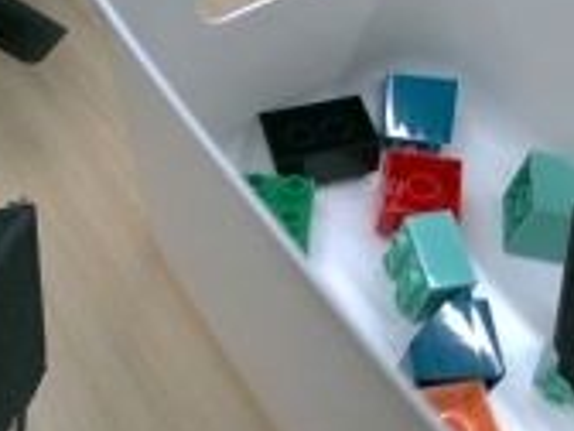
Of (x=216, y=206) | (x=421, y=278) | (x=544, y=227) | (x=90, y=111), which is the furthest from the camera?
(x=90, y=111)

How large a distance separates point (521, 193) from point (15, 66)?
25.4cm

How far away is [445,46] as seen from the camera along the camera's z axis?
342 mm

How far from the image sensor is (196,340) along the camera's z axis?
0.978 feet

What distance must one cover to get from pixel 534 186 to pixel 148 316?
6.45 inches

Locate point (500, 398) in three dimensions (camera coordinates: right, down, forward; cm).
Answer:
(8.1, 6.9, 29.0)

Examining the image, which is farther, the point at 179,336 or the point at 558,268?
the point at 558,268

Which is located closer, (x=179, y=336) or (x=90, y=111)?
(x=179, y=336)

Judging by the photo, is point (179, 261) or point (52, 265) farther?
point (52, 265)

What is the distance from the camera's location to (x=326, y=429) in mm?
209

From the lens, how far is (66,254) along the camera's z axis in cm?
31.6

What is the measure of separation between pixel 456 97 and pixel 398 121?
0.03 meters

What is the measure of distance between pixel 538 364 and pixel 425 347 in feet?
0.18

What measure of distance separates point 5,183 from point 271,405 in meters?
0.17

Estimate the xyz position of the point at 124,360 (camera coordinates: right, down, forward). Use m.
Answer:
(-0.064, 0.057, 0.291)

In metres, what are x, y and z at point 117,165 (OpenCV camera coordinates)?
(-0.079, -0.023, 0.344)

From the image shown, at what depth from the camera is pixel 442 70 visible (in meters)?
0.35

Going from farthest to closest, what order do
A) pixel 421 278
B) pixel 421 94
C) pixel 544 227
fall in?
pixel 421 94, pixel 544 227, pixel 421 278

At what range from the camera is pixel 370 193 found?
336 mm

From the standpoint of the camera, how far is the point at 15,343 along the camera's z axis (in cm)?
8.4

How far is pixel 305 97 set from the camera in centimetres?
34.5

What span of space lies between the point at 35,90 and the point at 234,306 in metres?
0.20

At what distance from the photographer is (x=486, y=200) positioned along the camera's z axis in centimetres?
33.8
